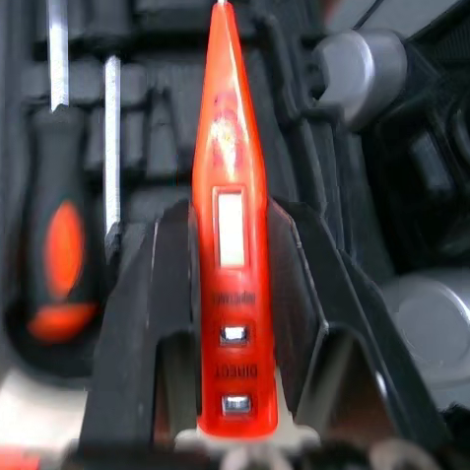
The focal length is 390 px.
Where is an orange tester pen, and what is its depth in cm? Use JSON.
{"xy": [239, 400], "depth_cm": 8.2}
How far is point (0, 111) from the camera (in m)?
0.154
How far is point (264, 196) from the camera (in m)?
0.090
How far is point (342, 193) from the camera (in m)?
0.169
